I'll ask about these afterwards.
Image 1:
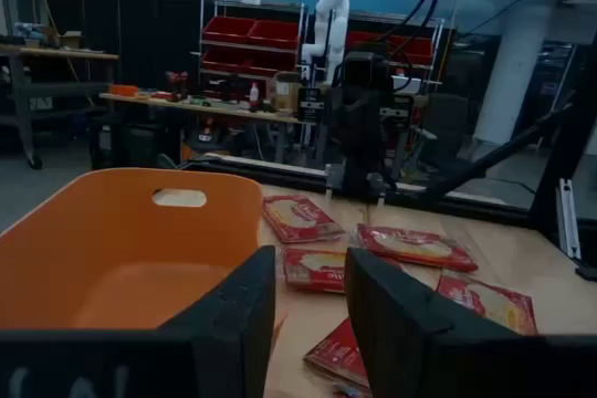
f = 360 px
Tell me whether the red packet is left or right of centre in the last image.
right
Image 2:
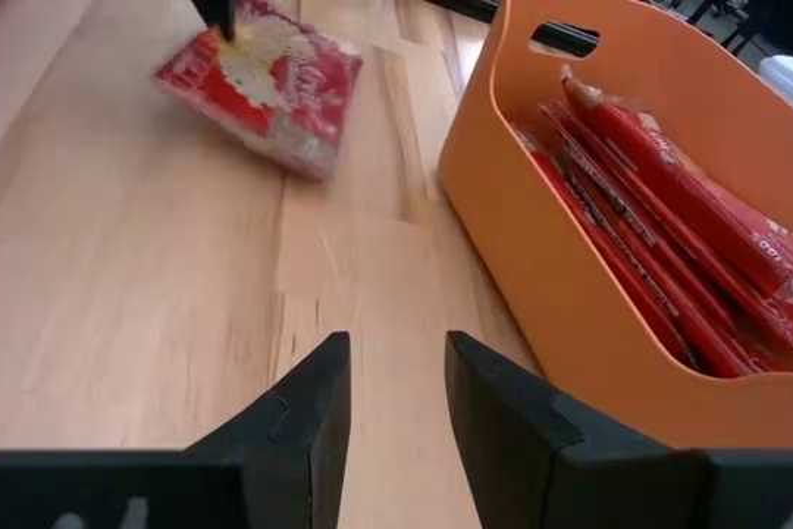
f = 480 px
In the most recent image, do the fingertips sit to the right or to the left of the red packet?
right
